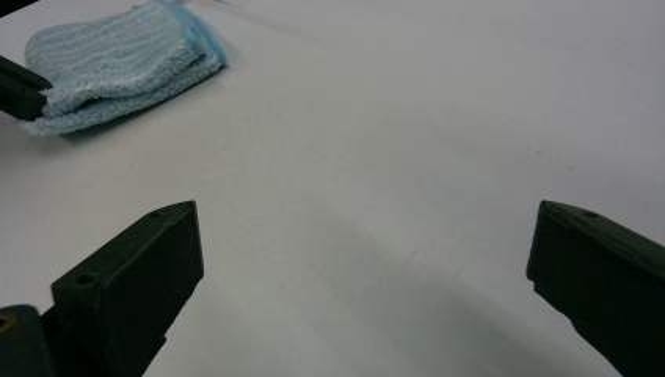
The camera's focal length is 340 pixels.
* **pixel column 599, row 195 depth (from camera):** 14.4 cm
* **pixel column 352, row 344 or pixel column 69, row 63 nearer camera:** pixel column 352, row 344
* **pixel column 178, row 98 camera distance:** 25.3 cm
